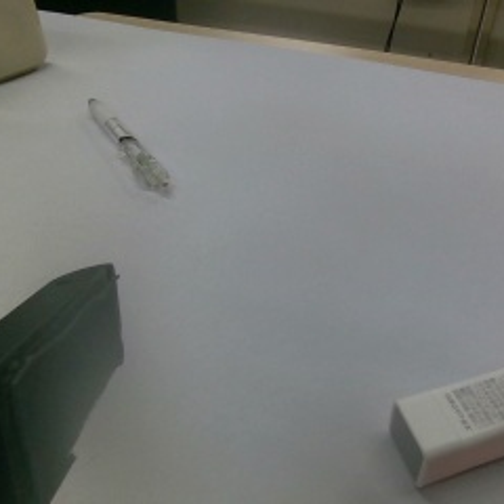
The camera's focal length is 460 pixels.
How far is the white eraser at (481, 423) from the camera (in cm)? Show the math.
Actual size: about 2.3 cm
Edges: (466, 380), (495, 459)
Size in pixels = sqrt((495 - 466)^2 + (459 - 380)^2) = 84 px
Distance from the camera = focal length * actual size / size in pixels = 460 * 2.3 / 84 = 12.6 cm
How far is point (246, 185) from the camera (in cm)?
26.2
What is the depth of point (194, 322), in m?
0.184
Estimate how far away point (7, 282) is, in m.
0.203
